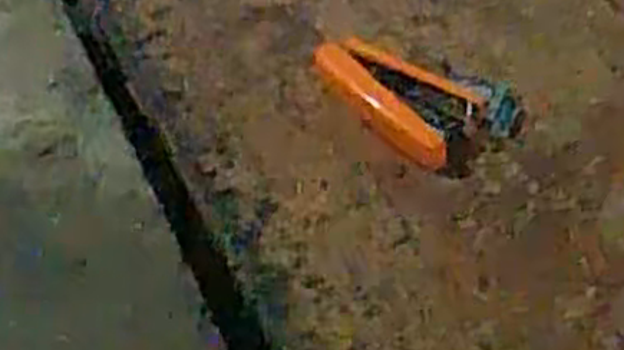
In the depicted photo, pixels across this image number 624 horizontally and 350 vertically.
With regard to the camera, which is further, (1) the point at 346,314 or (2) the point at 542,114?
(2) the point at 542,114

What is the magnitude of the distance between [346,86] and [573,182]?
13.0 cm

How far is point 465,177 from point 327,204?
0.072 meters

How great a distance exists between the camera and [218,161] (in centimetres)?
55.4

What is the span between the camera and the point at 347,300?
0.491m

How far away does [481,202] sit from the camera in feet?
1.719

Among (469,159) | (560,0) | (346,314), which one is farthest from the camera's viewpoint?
(560,0)

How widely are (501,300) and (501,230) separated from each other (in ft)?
0.137

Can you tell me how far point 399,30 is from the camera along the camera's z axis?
619 mm

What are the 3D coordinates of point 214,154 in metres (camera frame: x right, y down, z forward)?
(-0.051, -0.011, 0.559)

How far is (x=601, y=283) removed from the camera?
1.602 feet

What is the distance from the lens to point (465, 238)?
510 mm

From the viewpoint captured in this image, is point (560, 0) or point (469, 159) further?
point (560, 0)

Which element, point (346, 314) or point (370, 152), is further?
point (370, 152)

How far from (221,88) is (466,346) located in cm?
20.7

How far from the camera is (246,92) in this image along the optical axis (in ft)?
1.904

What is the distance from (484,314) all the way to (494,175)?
8.4 cm

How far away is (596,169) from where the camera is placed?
533 millimetres

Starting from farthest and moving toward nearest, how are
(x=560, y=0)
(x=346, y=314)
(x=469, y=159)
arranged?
(x=560, y=0) > (x=469, y=159) > (x=346, y=314)

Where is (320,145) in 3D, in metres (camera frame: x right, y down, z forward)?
(0.005, -0.015, 0.551)

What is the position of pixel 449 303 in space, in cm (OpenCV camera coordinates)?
(6.4, 5.9, 48.6)

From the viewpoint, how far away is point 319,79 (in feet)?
1.889

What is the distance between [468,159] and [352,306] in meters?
0.106
